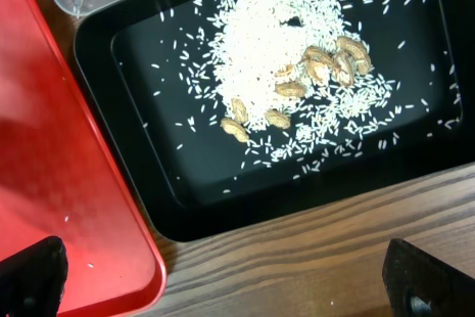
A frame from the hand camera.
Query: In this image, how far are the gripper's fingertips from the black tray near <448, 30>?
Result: 0.244 m
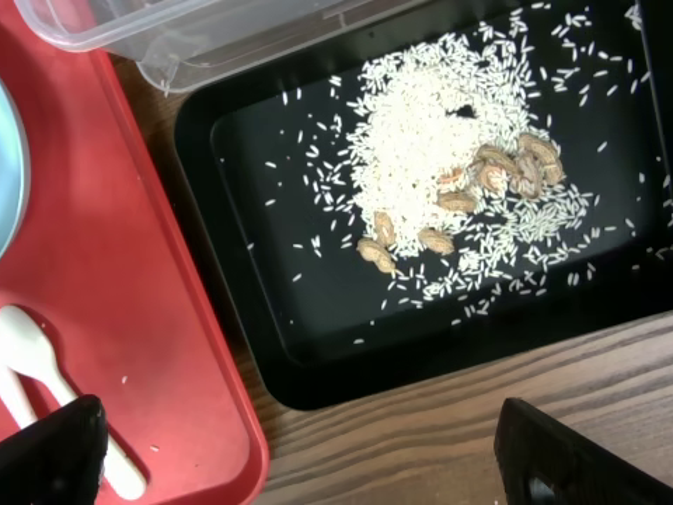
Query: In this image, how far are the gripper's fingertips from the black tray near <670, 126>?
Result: 0.277 m
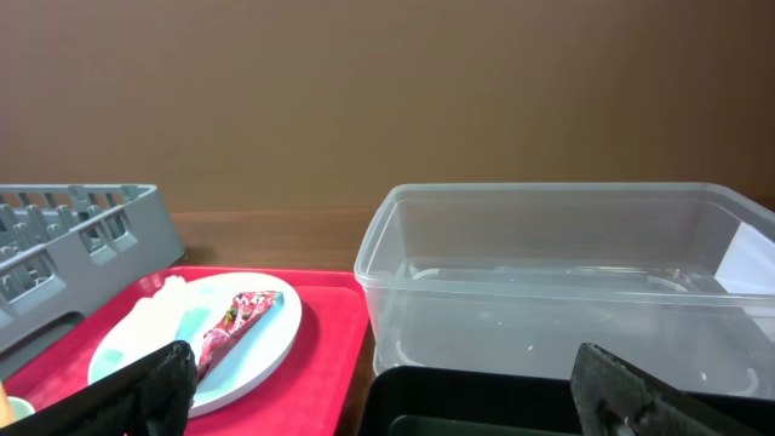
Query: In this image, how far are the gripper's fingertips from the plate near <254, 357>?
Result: 0.289 m
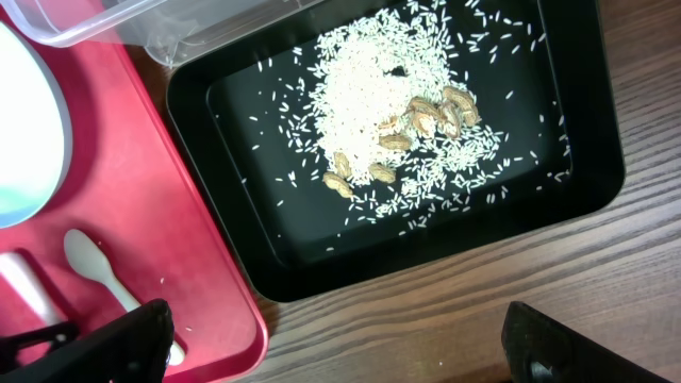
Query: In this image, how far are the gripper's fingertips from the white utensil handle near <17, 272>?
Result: 0.366 m
